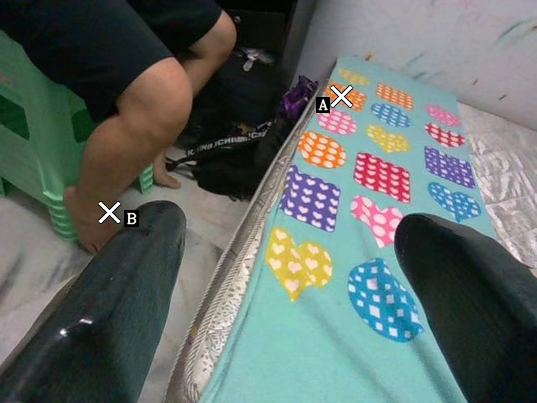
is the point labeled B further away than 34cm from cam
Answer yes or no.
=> yes
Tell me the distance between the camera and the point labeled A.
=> I'd say 106.2cm.
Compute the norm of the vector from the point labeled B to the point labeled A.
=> 74.6cm
